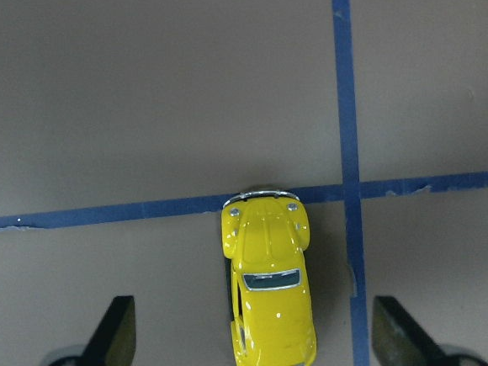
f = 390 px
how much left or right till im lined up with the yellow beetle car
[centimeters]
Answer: 0.9 cm to the right
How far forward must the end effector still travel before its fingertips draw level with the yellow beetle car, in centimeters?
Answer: 3.7 cm
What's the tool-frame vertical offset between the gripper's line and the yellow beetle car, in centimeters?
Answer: 2.5 cm up
